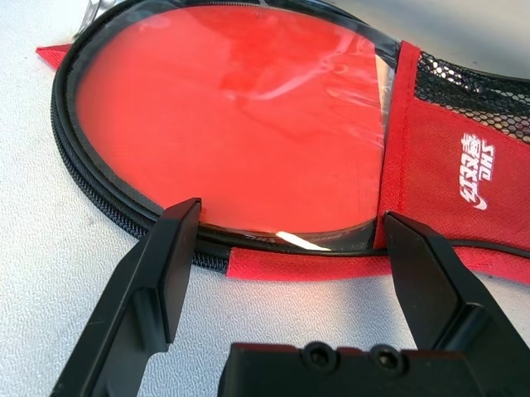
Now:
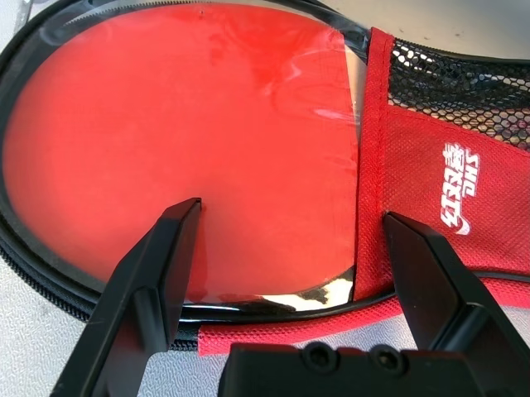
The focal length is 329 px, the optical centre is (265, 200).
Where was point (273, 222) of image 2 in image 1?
[305, 168]
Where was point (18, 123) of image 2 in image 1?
[98, 65]
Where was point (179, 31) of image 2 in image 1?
[237, 19]
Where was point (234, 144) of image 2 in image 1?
[276, 106]
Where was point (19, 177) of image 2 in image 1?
[93, 103]
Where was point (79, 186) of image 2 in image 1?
[141, 118]
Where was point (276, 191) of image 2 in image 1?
[309, 145]
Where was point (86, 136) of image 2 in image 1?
[152, 82]
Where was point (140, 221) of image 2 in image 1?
[189, 151]
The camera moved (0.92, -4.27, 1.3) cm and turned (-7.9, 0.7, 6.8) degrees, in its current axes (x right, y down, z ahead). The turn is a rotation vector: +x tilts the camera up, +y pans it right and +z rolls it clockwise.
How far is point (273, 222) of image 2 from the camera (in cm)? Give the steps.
In image 1: (305, 168)
Lens distortion: small
Corrected for the turn = (305, 168) rotated by (7.9, -0.7, -6.8) degrees = (295, 117)
Parallax in y = 117 - 222 = -105 px
Pixels from centre = 117 - 200 = -83 px
Depth = (focal length * move down - pixels from centre * move ahead) / parallax = (329 * (-4.27) - (-83) * 1.3) / (-105) = (-1404.83 - (-107.9)) / (-105) = -1296.93 / (-105) = 12.4 cm
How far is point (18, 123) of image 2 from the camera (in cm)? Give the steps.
In image 1: (98, 65)
Lens distortion: small
Corrected for the turn = (98, 65) rotated by (7.9, -0.7, -6.8) degrees = (63, 31)
Parallax in y = 31 - 123 = -92 px
Pixels from centre = 31 - 200 = -169 px
Depth = (focal length * move down - pixels from centre * move ahead) / parallax = (329 * (-4.27) - (-169) * 1.3) / (-92) = (-1404.83 - (-219.7)) / (-92) = -1185.13 / (-92) = 12.9 cm
